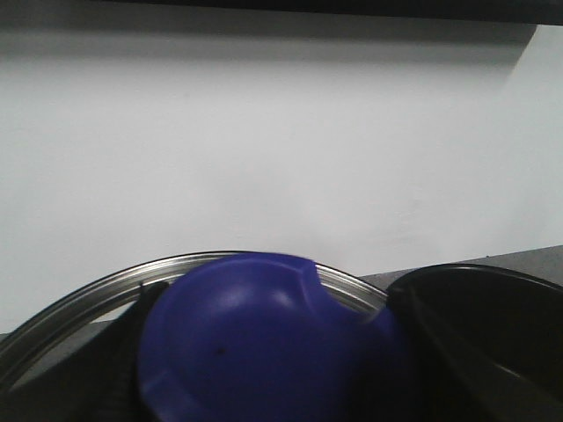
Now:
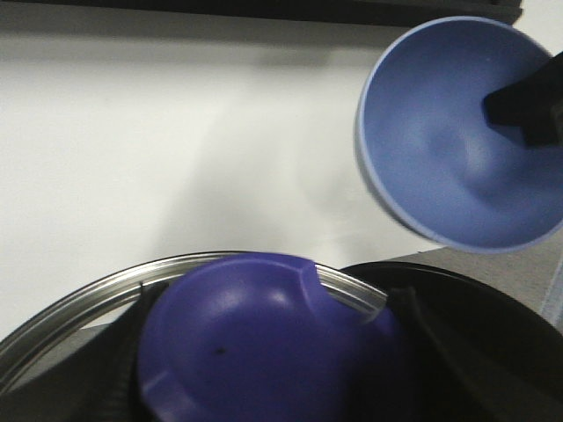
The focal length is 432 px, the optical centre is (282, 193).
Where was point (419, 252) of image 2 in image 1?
[487, 256]
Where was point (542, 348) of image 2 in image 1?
out of view
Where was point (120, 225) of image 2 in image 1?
[192, 217]
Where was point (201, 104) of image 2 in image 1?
[273, 100]
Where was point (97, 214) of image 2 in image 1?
[171, 205]
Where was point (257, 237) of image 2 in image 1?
[320, 234]
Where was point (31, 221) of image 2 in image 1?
[112, 210]
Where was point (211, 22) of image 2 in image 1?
[287, 18]
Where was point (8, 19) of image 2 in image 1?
[99, 18]
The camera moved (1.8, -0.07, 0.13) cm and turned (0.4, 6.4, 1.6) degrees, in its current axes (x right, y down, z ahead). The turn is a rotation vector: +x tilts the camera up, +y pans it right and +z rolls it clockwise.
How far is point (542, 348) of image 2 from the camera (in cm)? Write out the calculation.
Match in image 1: out of view, so can't triangulate
Estimated depth ≈ 32.0 cm
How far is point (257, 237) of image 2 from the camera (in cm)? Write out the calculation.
Match in image 1: (320, 234)
Lens distortion: small
With the camera's turn undone = (320, 234) rotated by (-0.4, -6.4, -1.6) degrees = (273, 236)
Shift in x = 273 − 257 = 16 px
Pixels from centre = 273 − 282 = -9 px
Depth = (focal length × move right − pixels from centre × move ahead) / shift = (432 × 1.8 − (-9) × 0.13) / 16 = (777.6 − (-1.17)) / 16 = 778.77 / 16 = 48.7 cm
